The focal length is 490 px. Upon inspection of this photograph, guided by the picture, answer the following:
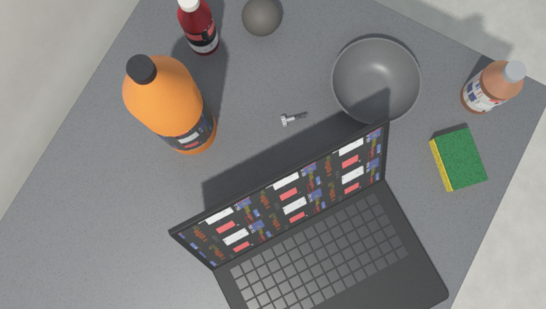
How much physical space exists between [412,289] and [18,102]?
710 millimetres

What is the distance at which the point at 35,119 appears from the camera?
2.885 feet

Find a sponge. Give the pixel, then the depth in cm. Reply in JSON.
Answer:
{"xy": [457, 159], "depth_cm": 78.3}

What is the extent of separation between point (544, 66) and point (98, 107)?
1388 mm

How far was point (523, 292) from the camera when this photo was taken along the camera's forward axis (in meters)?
1.452

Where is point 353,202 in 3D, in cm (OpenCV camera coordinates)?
(13.1, 7.8, 79.6)

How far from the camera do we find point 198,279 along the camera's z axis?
791 mm

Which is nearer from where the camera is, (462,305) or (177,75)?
(177,75)

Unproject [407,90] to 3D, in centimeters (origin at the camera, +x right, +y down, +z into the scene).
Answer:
(22.3, -10.7, 81.5)

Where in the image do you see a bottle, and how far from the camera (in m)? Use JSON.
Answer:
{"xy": [493, 86], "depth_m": 0.730}

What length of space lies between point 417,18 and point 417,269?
105.9 centimetres

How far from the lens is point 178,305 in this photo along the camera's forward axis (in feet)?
2.575

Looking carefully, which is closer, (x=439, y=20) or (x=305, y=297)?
(x=305, y=297)

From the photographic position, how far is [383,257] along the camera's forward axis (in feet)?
2.564

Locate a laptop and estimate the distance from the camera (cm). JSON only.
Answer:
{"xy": [318, 239], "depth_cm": 78.6}

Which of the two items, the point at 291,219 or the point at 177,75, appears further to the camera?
the point at 291,219

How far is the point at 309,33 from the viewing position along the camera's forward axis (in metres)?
0.857

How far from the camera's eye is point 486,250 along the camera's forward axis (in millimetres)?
1473

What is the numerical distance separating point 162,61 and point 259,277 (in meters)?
0.383

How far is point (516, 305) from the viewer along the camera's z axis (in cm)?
144.6
